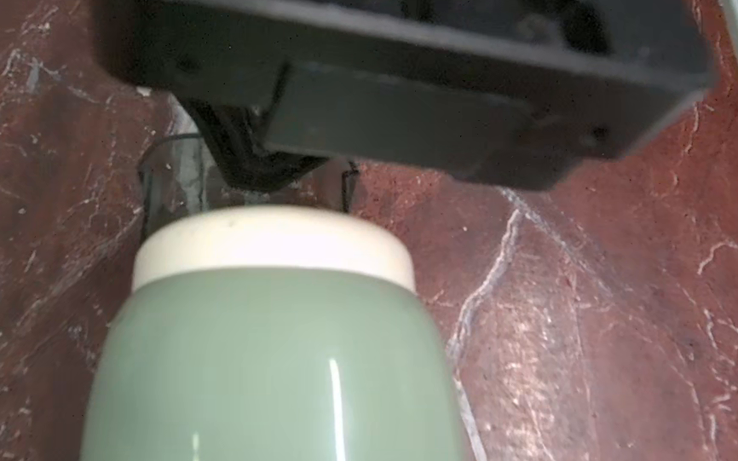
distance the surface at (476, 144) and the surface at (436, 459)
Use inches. roughly 1.5 inches
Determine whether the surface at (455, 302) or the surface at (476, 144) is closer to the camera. the surface at (476, 144)
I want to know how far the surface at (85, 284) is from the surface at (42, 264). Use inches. roughly 0.6 inches
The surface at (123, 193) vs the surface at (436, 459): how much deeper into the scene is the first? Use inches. roughly 3.4 inches
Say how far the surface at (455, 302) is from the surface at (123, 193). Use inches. roughly 4.0 inches
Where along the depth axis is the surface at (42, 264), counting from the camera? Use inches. roughly 6.1 inches
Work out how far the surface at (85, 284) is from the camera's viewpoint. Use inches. roughly 6.1 inches
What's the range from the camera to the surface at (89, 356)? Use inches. roughly 5.9 inches
